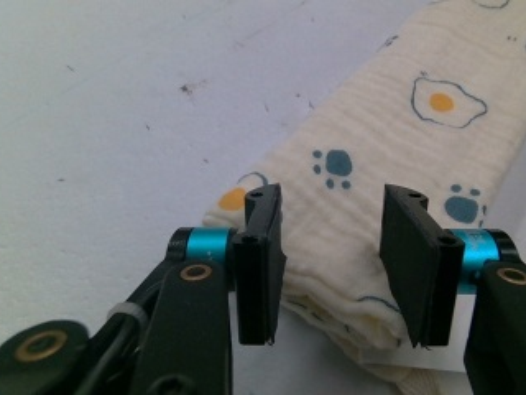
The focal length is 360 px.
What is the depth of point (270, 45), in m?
0.19
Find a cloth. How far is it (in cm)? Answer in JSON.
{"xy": [421, 124], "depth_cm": 13.9}
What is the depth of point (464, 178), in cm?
11.9
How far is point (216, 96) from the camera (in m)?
0.17
